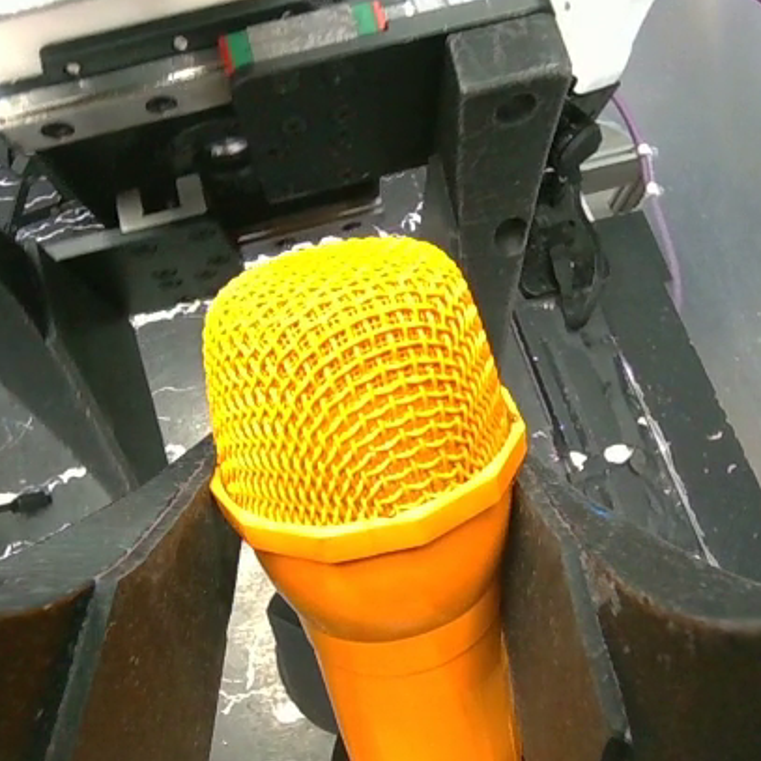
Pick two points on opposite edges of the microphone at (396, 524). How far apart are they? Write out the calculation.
Physical size ~ 4.1 cm
Edges: (241, 535), (508, 517)
Size in the image = sqrt((508 - 241)**2 + (535 - 517)**2) = 268 px
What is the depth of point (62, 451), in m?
0.52
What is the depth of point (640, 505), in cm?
50.6
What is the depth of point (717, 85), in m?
0.63
